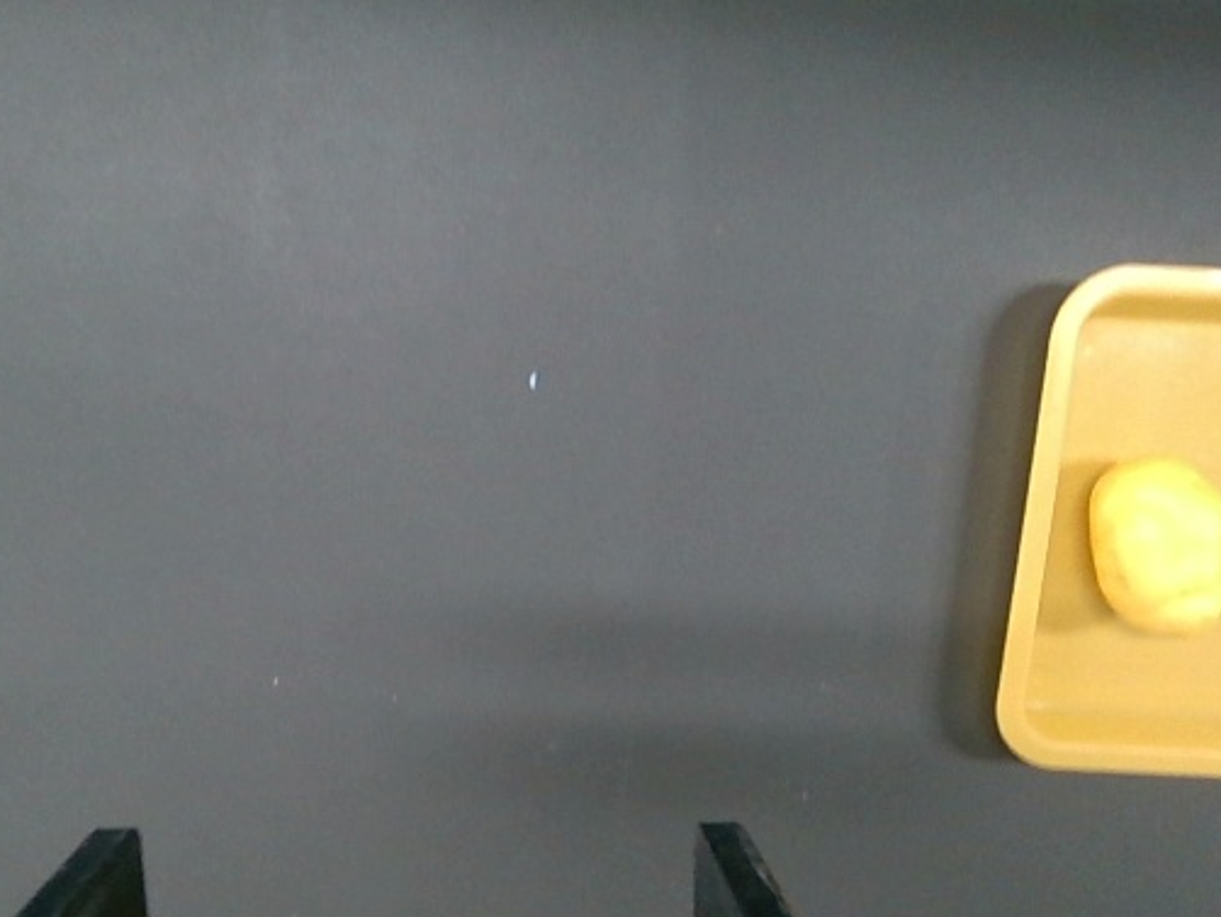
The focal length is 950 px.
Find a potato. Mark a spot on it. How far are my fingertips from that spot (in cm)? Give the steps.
Where the fingertips would meet: pixel (422, 887), depth ≈ 16.4 cm
Potato: pixel (1161, 548), depth ≈ 46.1 cm
Forward = object depth - fingertip depth = 46.1 - 16.4 = 29.7 cm
Right of the fingertips ≈ 34.6 cm
Down from the fingertips ≈ -5.4 cm
Straight-line distance = √(forward² + right² + down²) = √(29.7² + 34.6² + (-5.4)²) = 45.9 cm
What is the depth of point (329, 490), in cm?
51.3
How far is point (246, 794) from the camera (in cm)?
54.4
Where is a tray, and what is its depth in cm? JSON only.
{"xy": [1051, 670], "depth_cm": 52.2}
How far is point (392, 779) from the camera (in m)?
0.54
